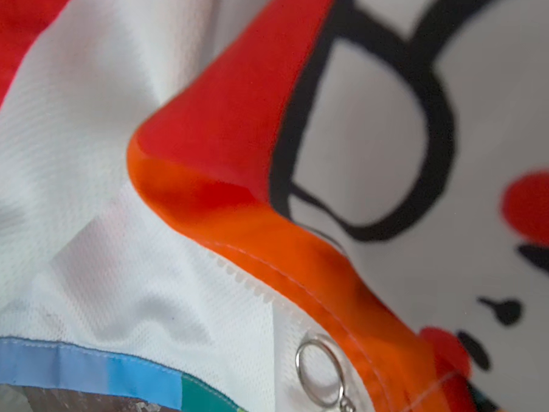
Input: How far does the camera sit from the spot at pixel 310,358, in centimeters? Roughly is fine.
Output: 12cm
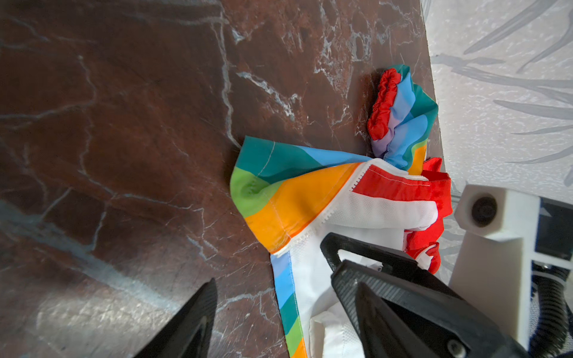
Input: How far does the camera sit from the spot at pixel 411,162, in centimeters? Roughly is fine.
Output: 29cm
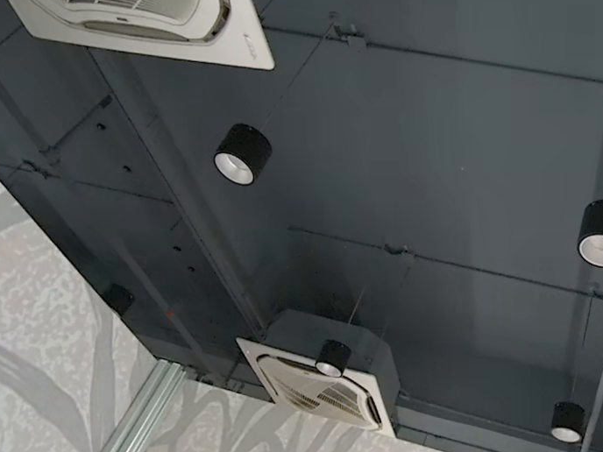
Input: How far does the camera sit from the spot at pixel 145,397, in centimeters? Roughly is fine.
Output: 86cm
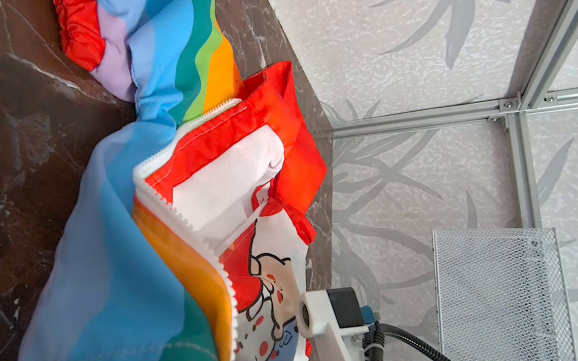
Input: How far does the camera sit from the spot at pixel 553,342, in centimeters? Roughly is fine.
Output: 71cm
